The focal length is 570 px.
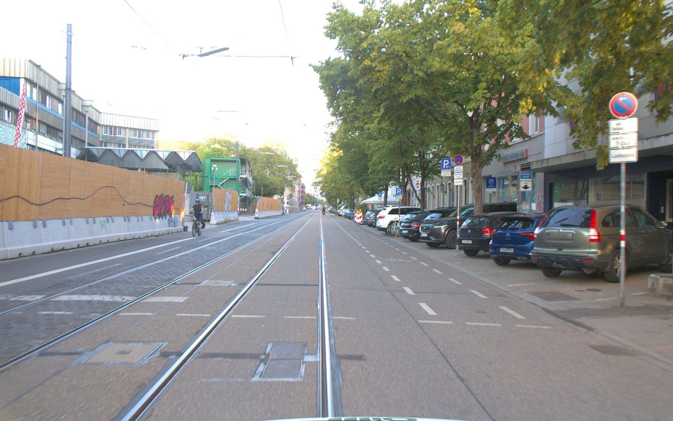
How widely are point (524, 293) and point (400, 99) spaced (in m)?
11.3

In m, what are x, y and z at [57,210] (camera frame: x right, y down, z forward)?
(-9.39, 0.10, 18.68)

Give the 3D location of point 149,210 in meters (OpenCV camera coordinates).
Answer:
(-9.83, 0.16, 28.98)

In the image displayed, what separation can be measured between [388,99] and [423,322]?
14024mm

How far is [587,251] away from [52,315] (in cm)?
1025

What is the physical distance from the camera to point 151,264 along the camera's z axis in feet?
48.2

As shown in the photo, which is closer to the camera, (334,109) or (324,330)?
(324,330)

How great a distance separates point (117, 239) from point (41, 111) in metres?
50.0

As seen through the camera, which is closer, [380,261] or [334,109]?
[380,261]

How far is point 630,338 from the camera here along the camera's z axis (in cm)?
749

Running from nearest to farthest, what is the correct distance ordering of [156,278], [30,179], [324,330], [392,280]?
[324,330], [156,278], [392,280], [30,179]

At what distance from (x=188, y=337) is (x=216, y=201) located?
146ft

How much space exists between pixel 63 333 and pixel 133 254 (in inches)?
436

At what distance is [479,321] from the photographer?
324 inches

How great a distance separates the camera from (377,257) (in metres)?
18.5

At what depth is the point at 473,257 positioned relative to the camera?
1886 centimetres

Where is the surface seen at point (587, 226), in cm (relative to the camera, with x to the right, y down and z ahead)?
(534, 39, 1231)

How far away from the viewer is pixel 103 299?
919 cm

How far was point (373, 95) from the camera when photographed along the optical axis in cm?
2105

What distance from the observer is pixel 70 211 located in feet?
65.1

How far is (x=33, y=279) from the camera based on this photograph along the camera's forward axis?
11.5 metres

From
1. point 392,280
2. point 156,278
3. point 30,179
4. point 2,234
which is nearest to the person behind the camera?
point 156,278

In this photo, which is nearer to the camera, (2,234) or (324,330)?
(324,330)
